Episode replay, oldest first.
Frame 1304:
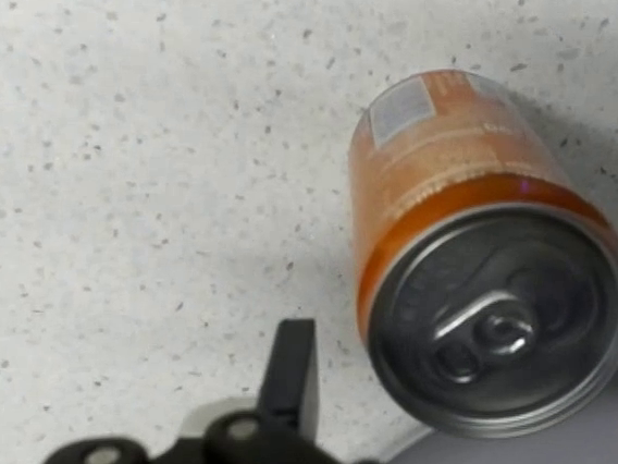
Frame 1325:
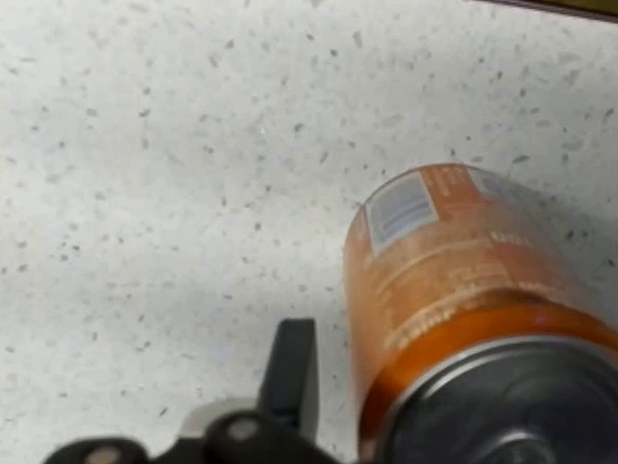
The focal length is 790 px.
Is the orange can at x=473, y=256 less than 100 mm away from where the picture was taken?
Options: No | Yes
No

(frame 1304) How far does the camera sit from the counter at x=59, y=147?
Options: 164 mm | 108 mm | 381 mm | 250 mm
250 mm

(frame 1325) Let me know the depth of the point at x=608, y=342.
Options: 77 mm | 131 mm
131 mm

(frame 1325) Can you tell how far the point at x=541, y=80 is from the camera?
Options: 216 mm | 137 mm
216 mm

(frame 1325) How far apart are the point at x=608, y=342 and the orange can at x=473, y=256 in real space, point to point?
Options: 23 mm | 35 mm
35 mm

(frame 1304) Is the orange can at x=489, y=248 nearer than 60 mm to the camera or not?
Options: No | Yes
No

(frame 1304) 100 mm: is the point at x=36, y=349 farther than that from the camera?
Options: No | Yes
Yes

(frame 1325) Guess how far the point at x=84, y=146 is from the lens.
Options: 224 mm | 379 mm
224 mm

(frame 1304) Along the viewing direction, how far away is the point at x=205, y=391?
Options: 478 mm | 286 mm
286 mm

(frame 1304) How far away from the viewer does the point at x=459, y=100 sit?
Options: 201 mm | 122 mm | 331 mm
201 mm

